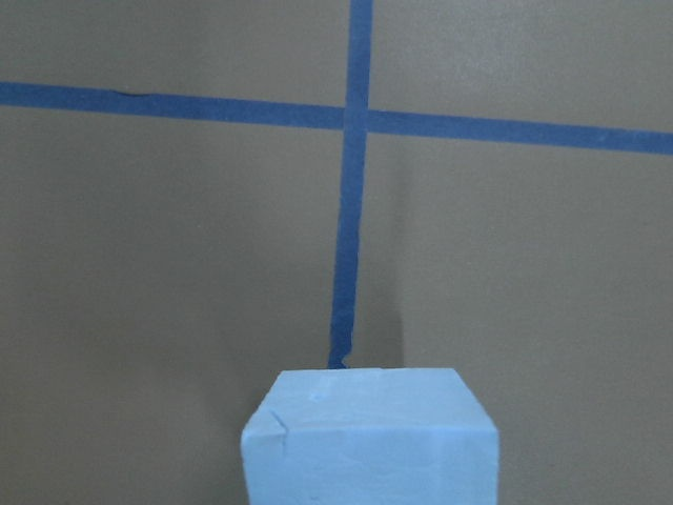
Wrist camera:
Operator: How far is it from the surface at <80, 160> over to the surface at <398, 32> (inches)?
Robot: 5.8 inches
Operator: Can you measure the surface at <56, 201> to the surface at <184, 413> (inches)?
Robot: 4.1 inches
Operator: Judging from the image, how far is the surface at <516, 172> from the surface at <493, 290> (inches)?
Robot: 2.1 inches
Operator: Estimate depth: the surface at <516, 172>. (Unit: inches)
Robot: 8.4 inches
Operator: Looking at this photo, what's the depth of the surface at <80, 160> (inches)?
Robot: 8.1 inches
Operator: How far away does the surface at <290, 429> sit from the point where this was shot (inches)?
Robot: 4.9 inches
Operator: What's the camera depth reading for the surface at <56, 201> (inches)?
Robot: 8.1 inches
